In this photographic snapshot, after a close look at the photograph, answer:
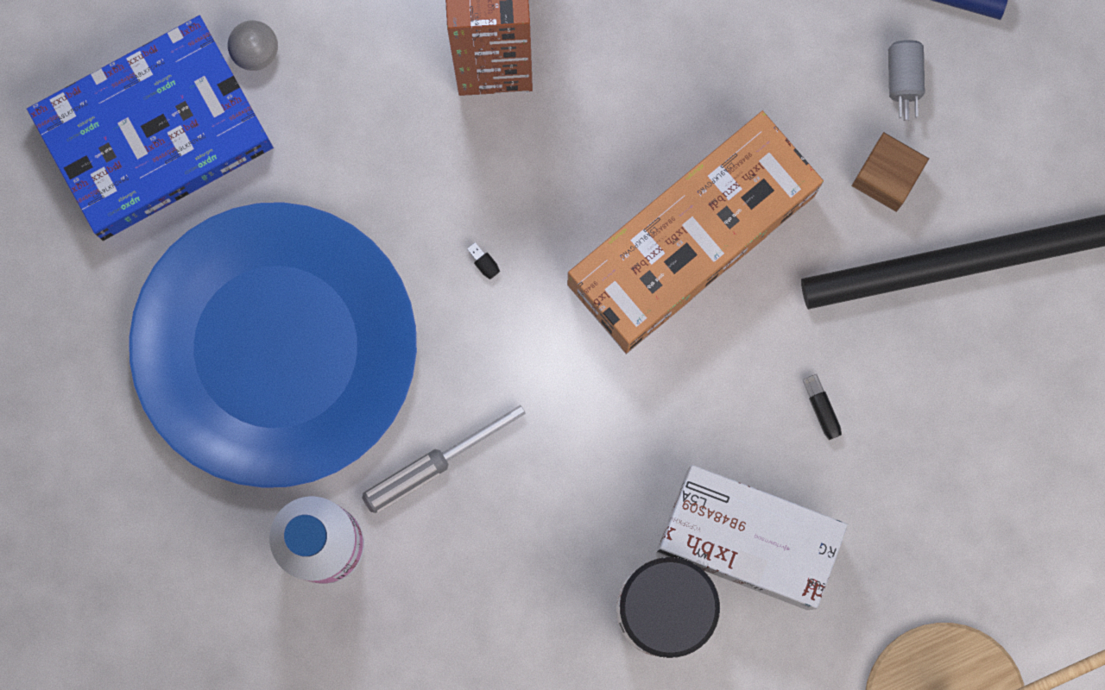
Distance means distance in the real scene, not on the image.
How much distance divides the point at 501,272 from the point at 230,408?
23.9 centimetres

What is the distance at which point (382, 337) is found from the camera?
6.422ft

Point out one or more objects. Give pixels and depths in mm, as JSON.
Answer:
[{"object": "ball", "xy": [252, 45], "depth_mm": 1957}, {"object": "box", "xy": [149, 128], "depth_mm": 1947}]

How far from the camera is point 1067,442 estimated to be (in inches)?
77.12

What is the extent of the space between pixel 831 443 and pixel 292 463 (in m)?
0.421

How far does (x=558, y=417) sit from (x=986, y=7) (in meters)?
0.469

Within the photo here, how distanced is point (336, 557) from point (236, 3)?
18.60 inches

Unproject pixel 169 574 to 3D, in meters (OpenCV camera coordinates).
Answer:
(-0.298, 0.179, 1.947)

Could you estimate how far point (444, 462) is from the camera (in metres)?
1.939

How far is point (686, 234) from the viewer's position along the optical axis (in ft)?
6.254

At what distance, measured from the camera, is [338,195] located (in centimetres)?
198.3

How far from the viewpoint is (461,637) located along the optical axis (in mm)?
1941

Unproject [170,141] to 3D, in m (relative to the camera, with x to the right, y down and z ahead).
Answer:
(-0.297, -0.159, 1.946)

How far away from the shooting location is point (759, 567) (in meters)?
1.871

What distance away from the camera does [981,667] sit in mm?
1924
